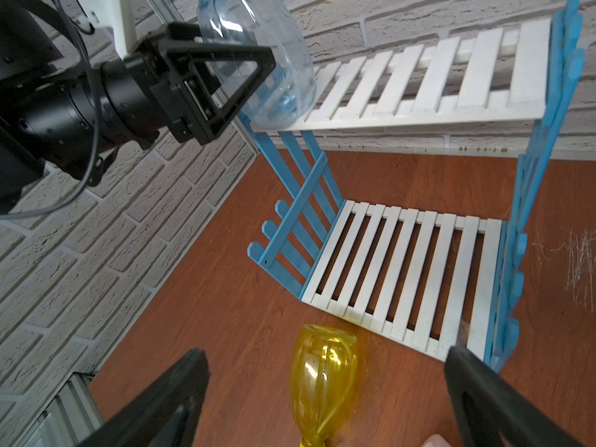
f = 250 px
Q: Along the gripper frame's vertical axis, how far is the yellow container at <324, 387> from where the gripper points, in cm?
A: Move 22.0 cm down.
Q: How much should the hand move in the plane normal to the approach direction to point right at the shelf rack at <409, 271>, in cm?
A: It's 12.6 cm right and 16.0 cm down in the gripper's frame.
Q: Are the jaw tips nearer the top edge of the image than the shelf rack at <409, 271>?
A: No.
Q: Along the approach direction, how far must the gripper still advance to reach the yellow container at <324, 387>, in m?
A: 0.125 m from the fingertips.
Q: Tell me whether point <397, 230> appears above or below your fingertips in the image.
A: In the image, point <397, 230> is above the fingertips.
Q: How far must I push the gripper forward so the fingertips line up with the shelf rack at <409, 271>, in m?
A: Still 0.261 m.
